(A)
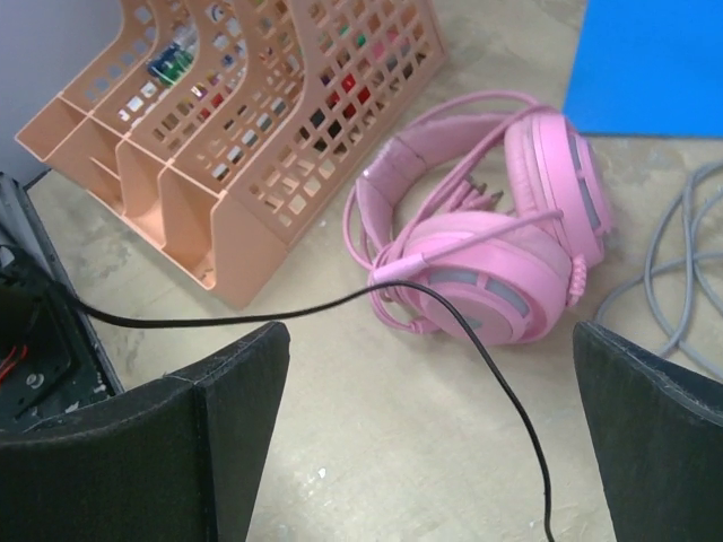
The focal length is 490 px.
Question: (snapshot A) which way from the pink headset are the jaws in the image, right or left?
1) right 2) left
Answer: 2

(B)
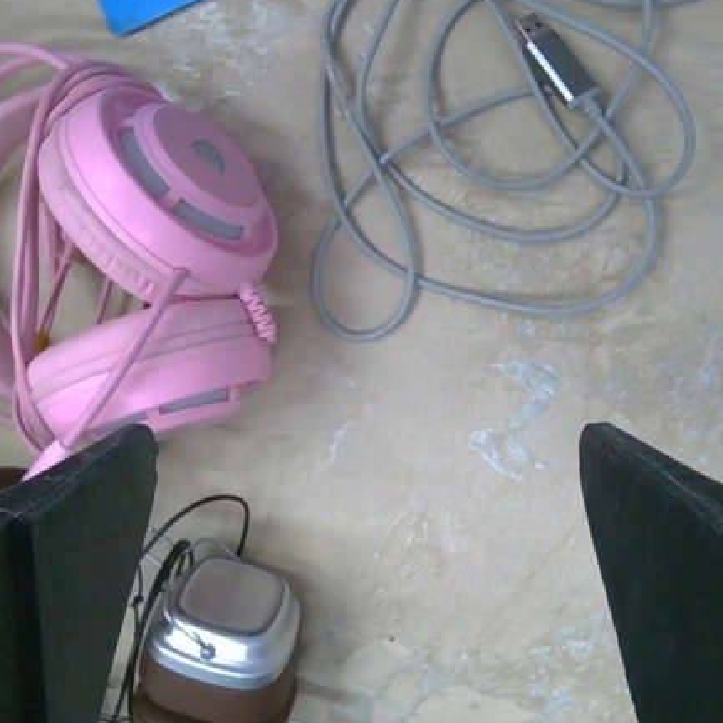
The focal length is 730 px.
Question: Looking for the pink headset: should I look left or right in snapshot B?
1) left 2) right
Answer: 1

